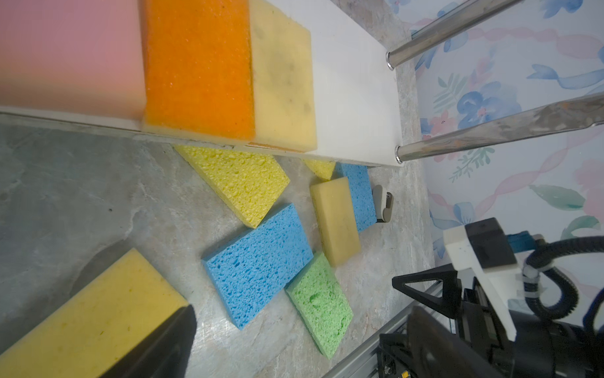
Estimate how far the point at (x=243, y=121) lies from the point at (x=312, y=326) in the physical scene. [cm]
approx 25 centimetres
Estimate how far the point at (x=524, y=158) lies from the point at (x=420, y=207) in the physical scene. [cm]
approx 26 centimetres
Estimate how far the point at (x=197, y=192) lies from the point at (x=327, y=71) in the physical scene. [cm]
approx 20 centimetres
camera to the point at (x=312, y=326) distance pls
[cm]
Around 28 centimetres.
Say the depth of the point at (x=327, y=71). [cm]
27 centimetres, roughly.
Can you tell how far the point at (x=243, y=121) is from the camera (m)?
About 0.17 metres from the camera.
